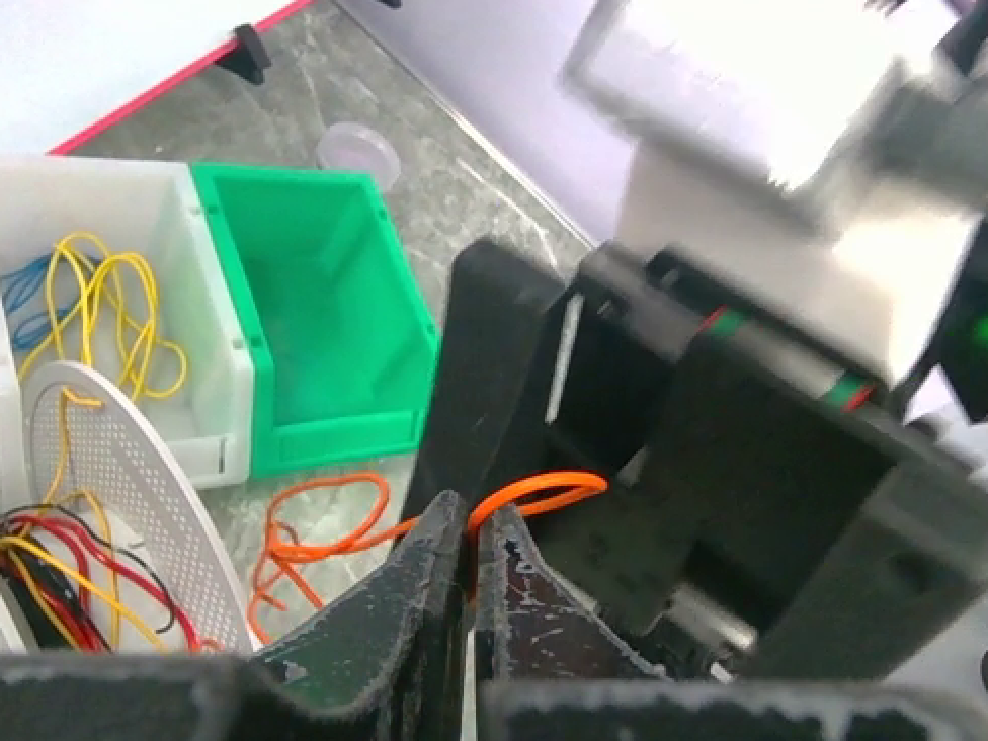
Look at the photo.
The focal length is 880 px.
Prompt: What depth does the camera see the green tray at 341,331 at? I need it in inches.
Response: 23.6 inches

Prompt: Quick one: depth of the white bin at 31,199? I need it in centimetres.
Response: 46.6 centimetres

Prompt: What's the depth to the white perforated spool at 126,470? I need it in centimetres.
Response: 31.1 centimetres

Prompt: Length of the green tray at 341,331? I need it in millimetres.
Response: 183 millimetres

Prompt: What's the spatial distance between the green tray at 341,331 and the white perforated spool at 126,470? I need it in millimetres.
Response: 299 millimetres

